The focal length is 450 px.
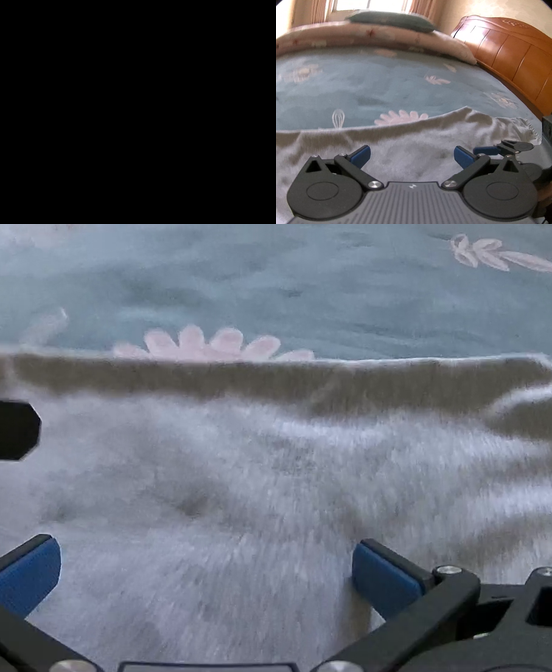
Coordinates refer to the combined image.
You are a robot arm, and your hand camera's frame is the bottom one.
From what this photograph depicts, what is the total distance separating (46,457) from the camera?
206 mm

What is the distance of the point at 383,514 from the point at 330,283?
212 millimetres

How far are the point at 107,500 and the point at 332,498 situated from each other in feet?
0.311

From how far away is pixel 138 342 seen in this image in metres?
0.280

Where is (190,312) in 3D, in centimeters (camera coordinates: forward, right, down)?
(30.4, -5.8, -9.5)

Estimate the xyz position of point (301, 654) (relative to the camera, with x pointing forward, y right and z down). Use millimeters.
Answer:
(133, 10, 65)

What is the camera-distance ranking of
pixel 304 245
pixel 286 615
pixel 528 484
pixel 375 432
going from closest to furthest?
pixel 286 615 → pixel 528 484 → pixel 375 432 → pixel 304 245

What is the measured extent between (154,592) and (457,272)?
31.8cm

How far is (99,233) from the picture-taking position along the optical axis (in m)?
0.462

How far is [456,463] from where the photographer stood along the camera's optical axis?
0.181 m

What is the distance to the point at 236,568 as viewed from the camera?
6.23 inches

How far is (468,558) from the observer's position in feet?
0.493

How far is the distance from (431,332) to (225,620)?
0.211 m

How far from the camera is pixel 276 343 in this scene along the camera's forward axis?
0.270 meters

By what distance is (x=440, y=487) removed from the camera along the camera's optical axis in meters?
0.173

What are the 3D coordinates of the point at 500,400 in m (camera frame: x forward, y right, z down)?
(0.200, 0.109, -0.022)

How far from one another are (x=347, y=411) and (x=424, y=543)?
7.7 centimetres

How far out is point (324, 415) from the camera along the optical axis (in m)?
0.211

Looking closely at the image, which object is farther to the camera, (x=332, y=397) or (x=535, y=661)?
(x=332, y=397)

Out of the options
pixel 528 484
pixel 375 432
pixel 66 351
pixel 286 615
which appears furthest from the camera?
pixel 66 351

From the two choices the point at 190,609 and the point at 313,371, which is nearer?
the point at 190,609

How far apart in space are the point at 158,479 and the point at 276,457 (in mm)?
52

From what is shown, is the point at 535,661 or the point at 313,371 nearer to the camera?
the point at 535,661
